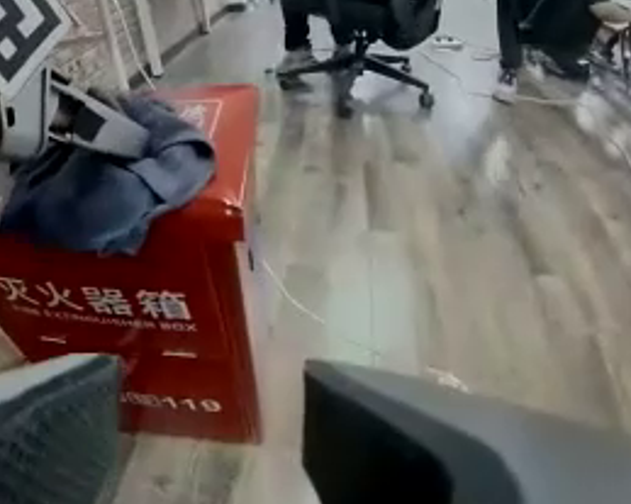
Give me the range from the camera to the spot at pixel [162, 62]. Measure in mm.
2009
What's the camera's distance to the spot at pixel [420, 13]? Measure in mm.
1222
So how far away from us is the cloth seen at [108, 176] in this picture? Measure in mm. Don't guess: give "not visible" if it isn't shown.
217
Locate the box with one point. Don't guess: give "not visible" if it isn't shown.
[135, 286]
